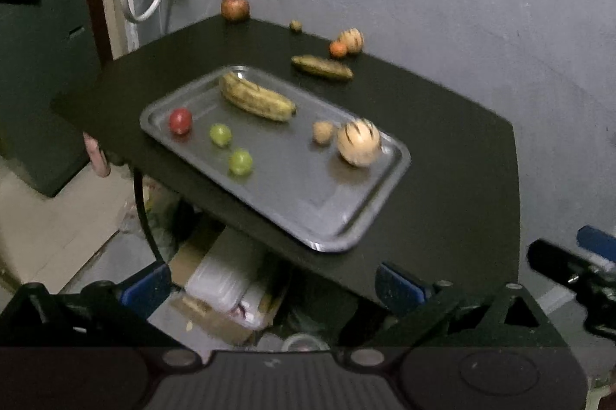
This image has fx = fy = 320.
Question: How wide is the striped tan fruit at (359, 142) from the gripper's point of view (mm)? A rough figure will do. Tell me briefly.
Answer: 50 mm

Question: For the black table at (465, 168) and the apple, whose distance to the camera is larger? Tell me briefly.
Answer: The apple, I'd say.

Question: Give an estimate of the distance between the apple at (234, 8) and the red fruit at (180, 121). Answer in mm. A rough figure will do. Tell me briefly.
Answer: Best guess: 390 mm.

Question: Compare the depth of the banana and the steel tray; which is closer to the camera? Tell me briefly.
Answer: Closer: the steel tray

